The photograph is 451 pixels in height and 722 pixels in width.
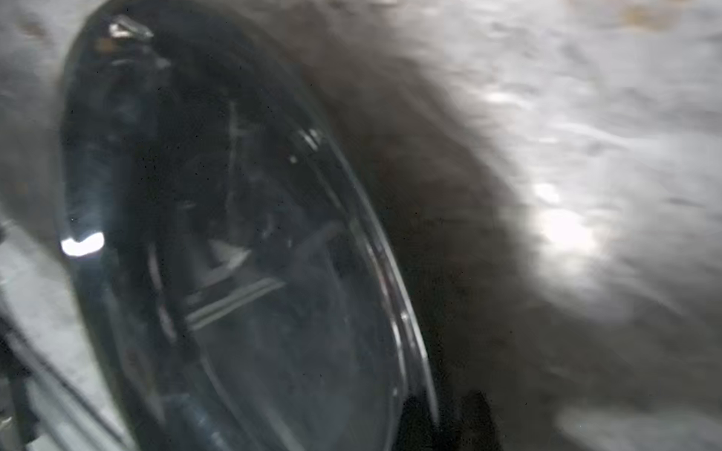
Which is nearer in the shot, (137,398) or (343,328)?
(343,328)

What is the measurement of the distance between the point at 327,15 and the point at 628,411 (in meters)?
0.088

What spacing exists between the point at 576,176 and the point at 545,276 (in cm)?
1.8

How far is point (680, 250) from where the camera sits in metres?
0.068

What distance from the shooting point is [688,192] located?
0.064 metres

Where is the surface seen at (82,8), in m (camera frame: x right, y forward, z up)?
(-0.089, 0.170, 0.067)

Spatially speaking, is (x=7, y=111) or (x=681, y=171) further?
(x=7, y=111)

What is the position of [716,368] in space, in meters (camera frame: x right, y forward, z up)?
(0.052, 0.070, -0.020)

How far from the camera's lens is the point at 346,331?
0.119m

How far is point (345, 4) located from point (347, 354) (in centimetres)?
7.2

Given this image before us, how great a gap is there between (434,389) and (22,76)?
214 mm

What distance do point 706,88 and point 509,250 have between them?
0.041m

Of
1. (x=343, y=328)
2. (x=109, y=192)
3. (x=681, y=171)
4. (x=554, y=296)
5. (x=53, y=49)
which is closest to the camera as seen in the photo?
(x=681, y=171)

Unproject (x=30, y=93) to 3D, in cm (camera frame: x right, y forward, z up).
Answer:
(-13.1, 22.0, 5.2)

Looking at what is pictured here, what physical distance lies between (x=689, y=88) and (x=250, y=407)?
13.4cm

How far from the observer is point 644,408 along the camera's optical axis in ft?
0.263

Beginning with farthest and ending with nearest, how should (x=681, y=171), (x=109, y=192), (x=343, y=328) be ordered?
(x=109, y=192) → (x=343, y=328) → (x=681, y=171)

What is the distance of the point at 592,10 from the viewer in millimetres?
65

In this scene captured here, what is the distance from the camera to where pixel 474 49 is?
0.263 feet

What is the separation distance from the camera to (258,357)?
0.476 feet

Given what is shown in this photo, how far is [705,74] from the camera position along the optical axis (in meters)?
0.058

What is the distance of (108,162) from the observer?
0.161m

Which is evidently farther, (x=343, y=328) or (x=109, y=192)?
(x=109, y=192)
